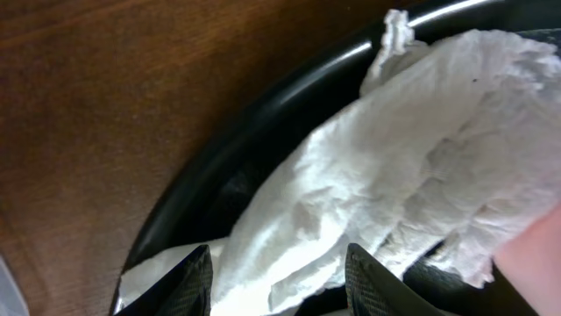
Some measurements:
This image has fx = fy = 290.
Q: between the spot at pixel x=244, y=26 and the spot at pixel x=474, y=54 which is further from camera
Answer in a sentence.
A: The spot at pixel x=244, y=26 is the more distant one.
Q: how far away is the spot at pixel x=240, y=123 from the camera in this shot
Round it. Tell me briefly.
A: Roughly 0.09 m.
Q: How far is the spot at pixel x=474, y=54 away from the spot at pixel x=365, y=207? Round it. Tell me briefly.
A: Looks like 0.06 m.
